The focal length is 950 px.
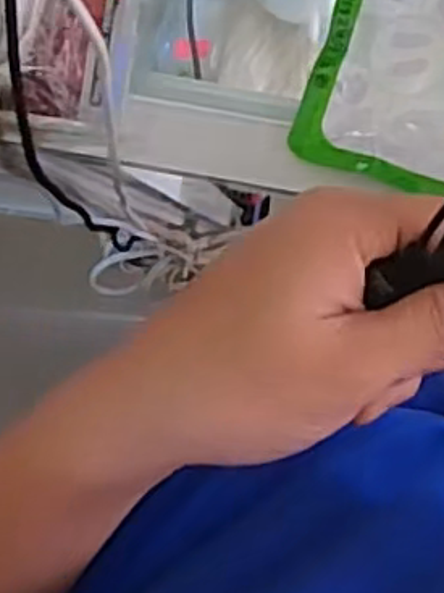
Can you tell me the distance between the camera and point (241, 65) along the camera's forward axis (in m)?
0.579

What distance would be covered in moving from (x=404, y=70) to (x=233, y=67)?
0.235 metres

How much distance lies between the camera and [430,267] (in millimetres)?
279

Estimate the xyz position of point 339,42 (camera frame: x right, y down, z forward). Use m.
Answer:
(0.045, -0.098, 0.359)

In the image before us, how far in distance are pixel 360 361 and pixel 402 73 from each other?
137mm

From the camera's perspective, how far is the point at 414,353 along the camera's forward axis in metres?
0.273

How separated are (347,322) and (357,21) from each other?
5.61 inches

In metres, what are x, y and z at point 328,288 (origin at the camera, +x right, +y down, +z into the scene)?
(0.031, -0.002, 0.273)

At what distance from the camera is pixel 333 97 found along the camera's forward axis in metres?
0.357

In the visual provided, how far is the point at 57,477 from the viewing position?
286 mm

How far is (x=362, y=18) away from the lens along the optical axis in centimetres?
35.7

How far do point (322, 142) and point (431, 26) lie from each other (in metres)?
0.062

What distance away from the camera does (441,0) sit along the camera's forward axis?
354 millimetres

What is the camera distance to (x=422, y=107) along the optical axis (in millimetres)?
355

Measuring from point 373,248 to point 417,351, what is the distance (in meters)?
0.033

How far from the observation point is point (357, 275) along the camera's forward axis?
0.913 ft

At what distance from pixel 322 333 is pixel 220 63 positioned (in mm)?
340

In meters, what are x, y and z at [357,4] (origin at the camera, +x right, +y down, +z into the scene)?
(0.052, -0.113, 0.358)
